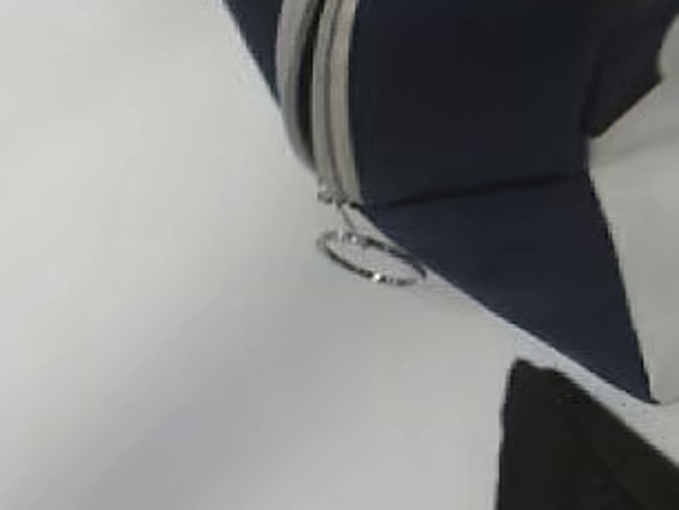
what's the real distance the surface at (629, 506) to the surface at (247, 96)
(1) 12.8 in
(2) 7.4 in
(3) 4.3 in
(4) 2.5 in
(1)
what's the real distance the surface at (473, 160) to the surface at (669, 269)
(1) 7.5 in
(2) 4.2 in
(2)
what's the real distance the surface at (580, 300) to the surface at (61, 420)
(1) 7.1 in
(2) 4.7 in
(1)
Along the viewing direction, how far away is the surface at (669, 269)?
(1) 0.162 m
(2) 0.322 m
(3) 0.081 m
(2)
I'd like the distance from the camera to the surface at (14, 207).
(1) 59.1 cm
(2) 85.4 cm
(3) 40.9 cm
(3)
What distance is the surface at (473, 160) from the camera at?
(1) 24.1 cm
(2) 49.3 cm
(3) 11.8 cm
(1)
